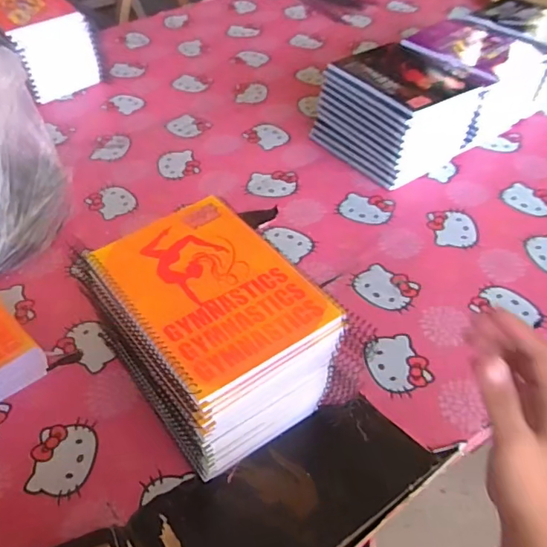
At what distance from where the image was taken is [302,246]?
766mm

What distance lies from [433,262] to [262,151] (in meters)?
0.37

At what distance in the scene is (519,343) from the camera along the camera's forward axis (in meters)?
0.38

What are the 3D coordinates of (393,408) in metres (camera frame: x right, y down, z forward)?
(0.137, 0.161, 0.584)

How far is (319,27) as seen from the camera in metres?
1.34

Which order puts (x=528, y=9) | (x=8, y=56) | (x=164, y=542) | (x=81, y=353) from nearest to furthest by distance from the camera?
(x=164, y=542)
(x=81, y=353)
(x=8, y=56)
(x=528, y=9)

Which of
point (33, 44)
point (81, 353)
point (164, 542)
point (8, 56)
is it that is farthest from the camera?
point (33, 44)

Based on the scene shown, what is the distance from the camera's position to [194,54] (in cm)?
122.6

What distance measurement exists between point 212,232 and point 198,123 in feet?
1.87

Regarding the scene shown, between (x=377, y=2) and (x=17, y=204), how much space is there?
1162 millimetres

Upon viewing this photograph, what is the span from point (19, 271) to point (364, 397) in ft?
1.70

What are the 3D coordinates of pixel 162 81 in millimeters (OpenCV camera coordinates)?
(-252, -414, 1125)

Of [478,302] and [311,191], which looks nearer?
[478,302]

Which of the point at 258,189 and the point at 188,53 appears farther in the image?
the point at 188,53

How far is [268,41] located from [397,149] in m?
0.61

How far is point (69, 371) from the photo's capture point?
0.58 meters

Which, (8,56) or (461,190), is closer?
(8,56)

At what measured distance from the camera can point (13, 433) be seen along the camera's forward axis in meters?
0.52

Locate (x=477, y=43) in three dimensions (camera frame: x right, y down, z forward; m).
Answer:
(0.353, -0.400, 0.995)

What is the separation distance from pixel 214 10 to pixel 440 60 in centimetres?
71.4

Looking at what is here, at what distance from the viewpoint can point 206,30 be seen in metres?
1.32

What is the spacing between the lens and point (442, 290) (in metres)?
0.73

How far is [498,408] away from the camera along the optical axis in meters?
0.35
